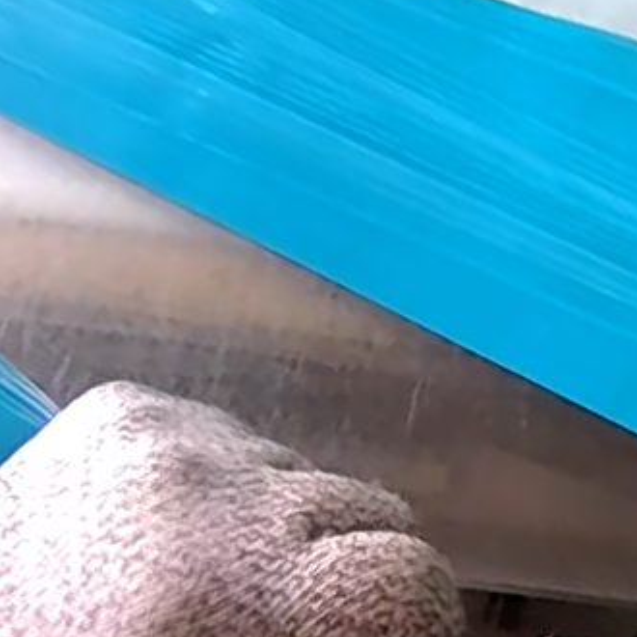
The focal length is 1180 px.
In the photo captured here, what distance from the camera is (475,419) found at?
0.322 meters

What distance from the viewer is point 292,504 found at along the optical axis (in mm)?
224

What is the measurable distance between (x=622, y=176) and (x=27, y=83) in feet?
0.630

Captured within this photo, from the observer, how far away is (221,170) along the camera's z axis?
1.195 feet

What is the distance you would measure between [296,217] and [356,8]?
0.262 feet

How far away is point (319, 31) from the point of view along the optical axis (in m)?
0.381

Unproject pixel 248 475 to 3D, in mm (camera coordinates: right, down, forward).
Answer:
(-13, 29, 227)

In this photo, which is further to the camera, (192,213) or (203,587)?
(192,213)

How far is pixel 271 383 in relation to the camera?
0.336m

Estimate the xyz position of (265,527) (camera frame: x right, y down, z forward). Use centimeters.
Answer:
(-0.9, 3.7, 21.6)

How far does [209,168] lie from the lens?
36.5 cm

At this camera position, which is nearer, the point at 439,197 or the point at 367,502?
the point at 367,502

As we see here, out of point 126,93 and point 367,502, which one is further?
point 126,93

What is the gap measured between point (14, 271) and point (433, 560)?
7.34 inches

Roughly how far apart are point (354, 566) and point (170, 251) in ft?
0.543

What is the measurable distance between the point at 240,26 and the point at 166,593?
9.04 inches

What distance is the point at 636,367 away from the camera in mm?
318

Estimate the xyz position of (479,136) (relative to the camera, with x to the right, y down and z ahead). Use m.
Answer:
(0.049, -0.056, 0.356)

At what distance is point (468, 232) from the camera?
342 millimetres

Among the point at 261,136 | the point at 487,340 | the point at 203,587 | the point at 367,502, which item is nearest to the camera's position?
the point at 203,587

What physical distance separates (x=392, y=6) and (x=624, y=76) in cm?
8.0

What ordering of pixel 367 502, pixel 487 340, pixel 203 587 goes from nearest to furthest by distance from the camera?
pixel 203 587 < pixel 367 502 < pixel 487 340

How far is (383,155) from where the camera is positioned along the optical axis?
35.6 centimetres
